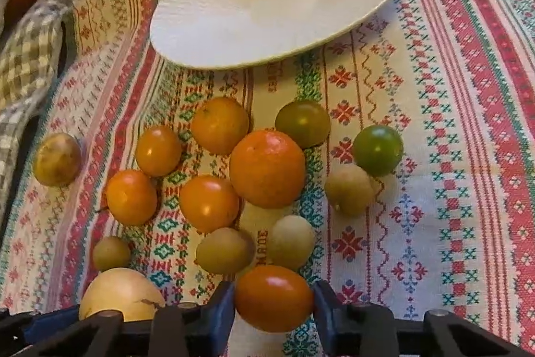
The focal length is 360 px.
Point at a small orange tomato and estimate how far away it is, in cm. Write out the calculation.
Position in the image: (160, 146)
Edges: (152, 176), (165, 126)
Span in pixels = √((165 − 152)² + (176 − 126)²) = 52 px
Physical span ≈ 3.6 cm
Distance = focal length × physical span / span in pixels = 360 × 3.6 / 52 = 24.9 cm
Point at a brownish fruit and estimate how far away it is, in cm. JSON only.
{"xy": [58, 155], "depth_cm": 26.8}
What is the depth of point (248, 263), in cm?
19.4
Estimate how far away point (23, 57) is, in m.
0.352
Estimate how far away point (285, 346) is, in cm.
17.6
